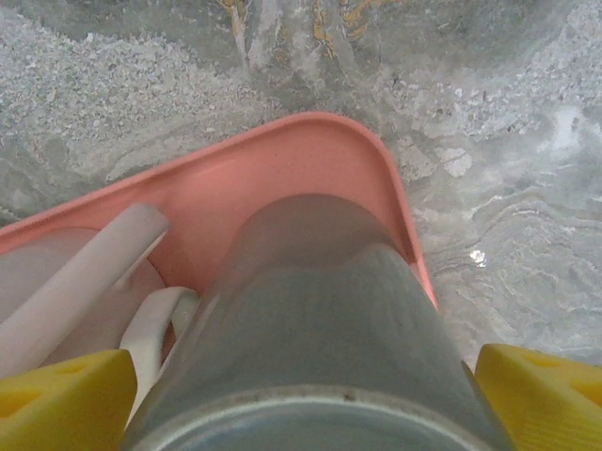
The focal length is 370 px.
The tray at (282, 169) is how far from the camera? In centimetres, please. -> 15.4
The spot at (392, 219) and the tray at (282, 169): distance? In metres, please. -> 0.051
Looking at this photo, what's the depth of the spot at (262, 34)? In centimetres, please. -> 14.4
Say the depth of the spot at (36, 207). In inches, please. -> 6.5
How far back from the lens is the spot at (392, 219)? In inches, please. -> 6.2
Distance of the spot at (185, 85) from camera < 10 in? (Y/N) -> Y.
